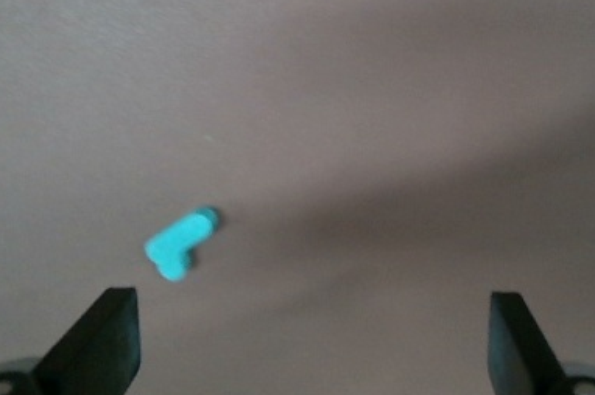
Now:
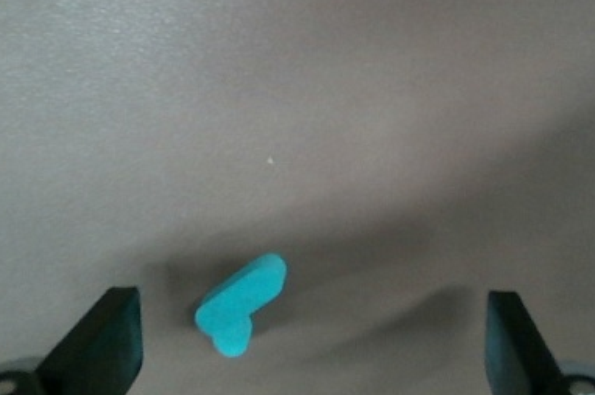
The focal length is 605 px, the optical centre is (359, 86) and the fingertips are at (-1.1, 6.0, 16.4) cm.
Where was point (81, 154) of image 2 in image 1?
[70, 125]
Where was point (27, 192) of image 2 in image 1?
[28, 150]
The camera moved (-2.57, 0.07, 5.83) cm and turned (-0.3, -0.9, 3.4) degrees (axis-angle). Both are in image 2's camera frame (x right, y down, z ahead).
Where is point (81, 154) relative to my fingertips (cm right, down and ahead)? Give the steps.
Same point in image 1: (70, 125)
Lens distortion: small
Without the rotation = (70, 125) rotated by (0.3, 0.9, -3.4) degrees = (84, 138)
Shift in y = 138 − 154 = -16 px
Pixels from centre = 138 − 86 = 52 px
Depth = (focal length × move down − pixels from centre × move ahead) ÷ shift = (605 × 0.07 − 52 × 5.83) ÷ (-16) = (42.35 − 303.16) ÷ (-16) = -260.81 ÷ (-16) = 16.3 cm
Right of the camera = (x − centre x) × depth ÷ focal length = (81 − 359) × 16.3 ÷ 605 = -7.5 cm
Down from the camera = (y − centre y) × depth ÷ focal length = (154 − 86) × 16.3 ÷ 605 = 1.8 cm
Offset = (right, down, depth) − fingertips = (-7.5, 1.8, 16.3) − (-1.1, 6.0, 16.4) = (-6.4, -4.2, -0.1) cm
Between the fingers? no
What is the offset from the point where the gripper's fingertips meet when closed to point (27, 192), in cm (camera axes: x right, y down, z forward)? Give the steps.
Same point in image 1: (28, 150)
Lens distortion: small
Without the rotation = (28, 150) rotated by (0.3, 0.9, -3.4) degrees = (45, 165)
Shift in y = 165 − 192 = -27 px
Pixels from centre = 165 − 86 = 79 px
Depth = (focal length × move down − pixels from centre × move ahead) ÷ shift = (605 × 0.07 − 79 × 5.83) ÷ (-27) = (42.35 − 460.57) ÷ (-27) = -418.22 ÷ (-27) = 15.5 cm
Right of the camera = (x − centre x) × depth ÷ focal length = (27 − 359) × 15.5 ÷ 605 = -8.5 cm
Down from the camera = (y − centre y) × depth ÷ focal length = (192 − 86) × 15.5 ÷ 605 = 2.7 cm
Offset = (right, down, depth) − fingertips = (-8.5, 2.7, 15.5) − (-1.1, 6.0, 16.4) = (-7.4, -3.3, -0.9) cm
Between the fingers? no
